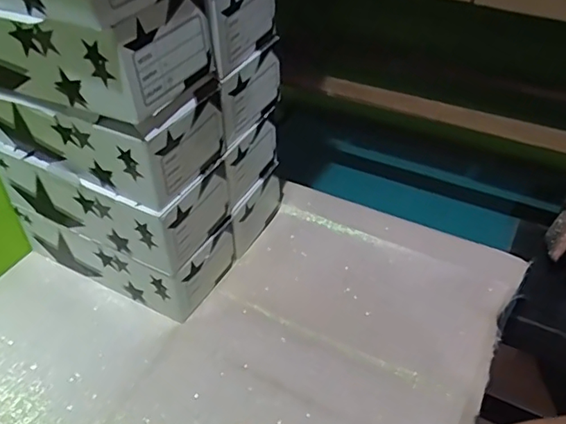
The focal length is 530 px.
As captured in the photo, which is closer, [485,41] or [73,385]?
[73,385]

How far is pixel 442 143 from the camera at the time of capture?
1159mm

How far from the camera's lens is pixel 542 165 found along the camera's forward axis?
3.569ft

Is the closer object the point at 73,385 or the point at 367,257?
the point at 73,385

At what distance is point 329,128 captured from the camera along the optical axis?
1.257 meters

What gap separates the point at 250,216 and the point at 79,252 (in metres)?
0.226

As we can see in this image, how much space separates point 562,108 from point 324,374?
2.133 ft

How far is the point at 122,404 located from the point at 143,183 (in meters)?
0.257

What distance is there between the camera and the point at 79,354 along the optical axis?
65.1 cm

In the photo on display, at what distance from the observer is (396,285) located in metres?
0.730

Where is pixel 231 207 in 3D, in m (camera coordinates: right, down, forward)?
(-0.066, -0.006, 0.682)

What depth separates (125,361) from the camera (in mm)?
642

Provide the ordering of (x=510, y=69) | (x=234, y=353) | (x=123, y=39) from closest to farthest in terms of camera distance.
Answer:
(x=123, y=39) < (x=234, y=353) < (x=510, y=69)

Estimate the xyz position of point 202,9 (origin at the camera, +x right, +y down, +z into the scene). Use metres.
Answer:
(-0.077, -0.193, 0.510)

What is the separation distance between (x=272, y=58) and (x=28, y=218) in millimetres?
382

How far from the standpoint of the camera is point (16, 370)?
25.06 inches

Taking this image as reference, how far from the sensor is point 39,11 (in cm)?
43.3

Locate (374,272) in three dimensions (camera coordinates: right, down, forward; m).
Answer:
(0.127, 0.084, 0.739)

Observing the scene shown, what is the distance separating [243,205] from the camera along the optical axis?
71.4 cm

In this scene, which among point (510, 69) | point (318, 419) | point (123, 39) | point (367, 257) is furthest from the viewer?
point (510, 69)

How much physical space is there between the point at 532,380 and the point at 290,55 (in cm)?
88.1

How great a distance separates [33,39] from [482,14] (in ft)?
1.792

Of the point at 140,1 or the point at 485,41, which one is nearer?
the point at 140,1
